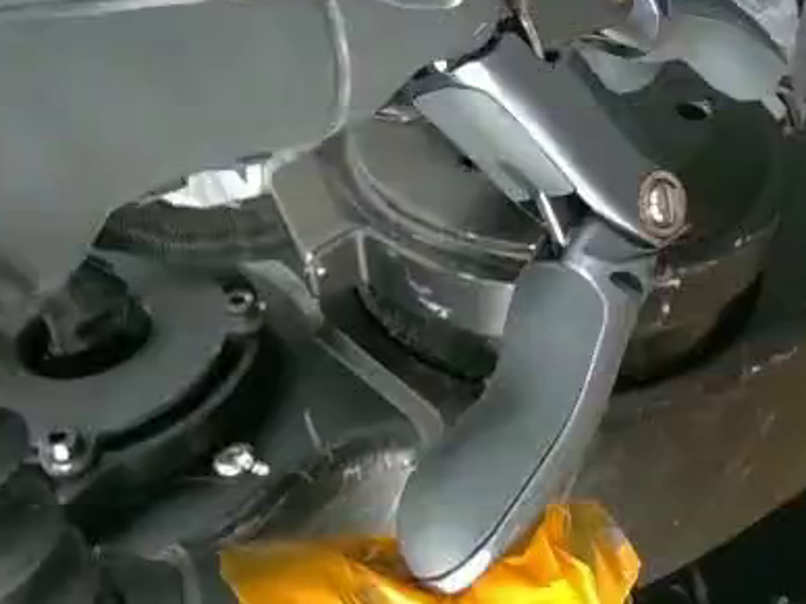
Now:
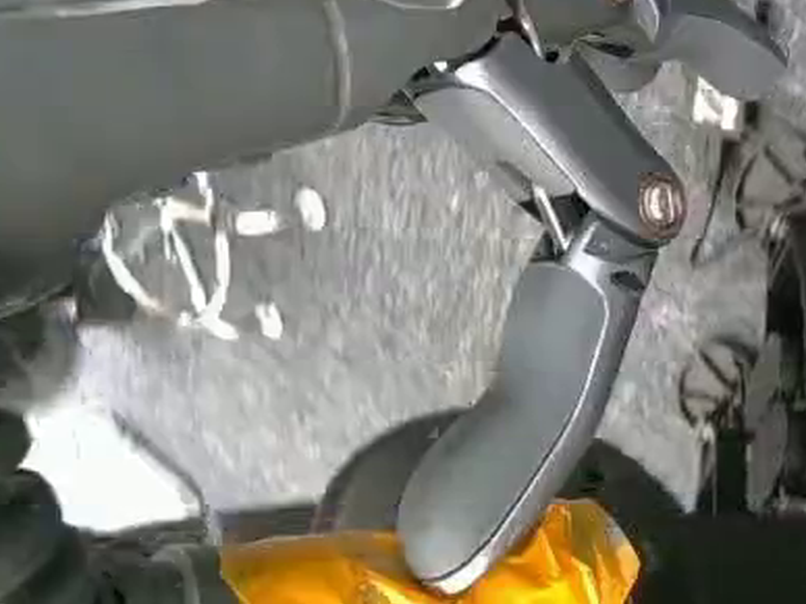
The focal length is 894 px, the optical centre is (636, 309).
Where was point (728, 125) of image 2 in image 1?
out of view
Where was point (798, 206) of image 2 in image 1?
out of view
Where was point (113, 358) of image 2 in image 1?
hidden
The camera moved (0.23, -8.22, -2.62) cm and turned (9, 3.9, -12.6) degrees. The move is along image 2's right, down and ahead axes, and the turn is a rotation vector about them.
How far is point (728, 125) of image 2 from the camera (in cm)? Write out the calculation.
Match in image 1: out of view, so can't triangulate
Depth ~ 70.7 cm
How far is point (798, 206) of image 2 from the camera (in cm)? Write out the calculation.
Match in image 1: out of view, so can't triangulate
Depth ~ 64.9 cm
